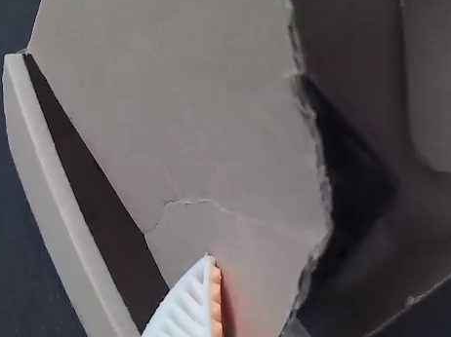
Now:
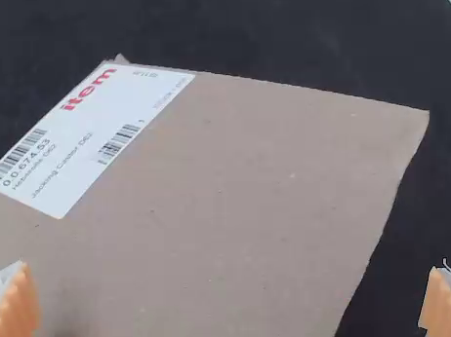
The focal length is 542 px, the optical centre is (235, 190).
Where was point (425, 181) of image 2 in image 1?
out of view
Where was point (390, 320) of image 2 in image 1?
out of view
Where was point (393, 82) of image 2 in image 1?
out of view
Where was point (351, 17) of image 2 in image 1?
out of view
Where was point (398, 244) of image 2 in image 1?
out of view
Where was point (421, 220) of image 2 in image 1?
out of view
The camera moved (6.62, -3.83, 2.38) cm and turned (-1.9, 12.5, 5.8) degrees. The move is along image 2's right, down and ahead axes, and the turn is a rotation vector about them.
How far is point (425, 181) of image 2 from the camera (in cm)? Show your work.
Same point in image 1: out of view, so can't triangulate
Estimated depth ≈ 41.1 cm
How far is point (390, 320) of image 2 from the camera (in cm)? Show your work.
Same point in image 1: out of view, so can't triangulate
Estimated depth ≈ 33.9 cm
